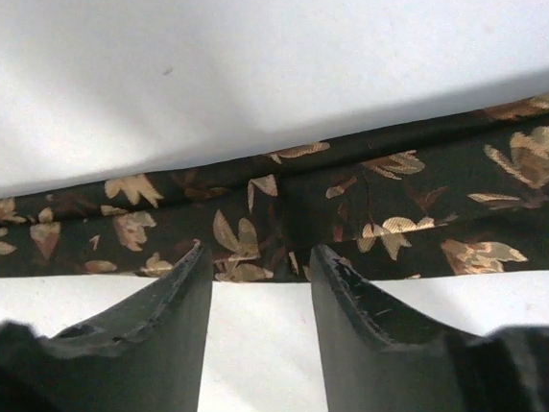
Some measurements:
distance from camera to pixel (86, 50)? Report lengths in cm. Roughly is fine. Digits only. 18
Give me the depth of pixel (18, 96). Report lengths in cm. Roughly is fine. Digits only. 20
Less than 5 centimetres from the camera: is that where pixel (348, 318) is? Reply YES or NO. NO
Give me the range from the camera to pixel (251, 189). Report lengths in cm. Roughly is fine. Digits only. 17
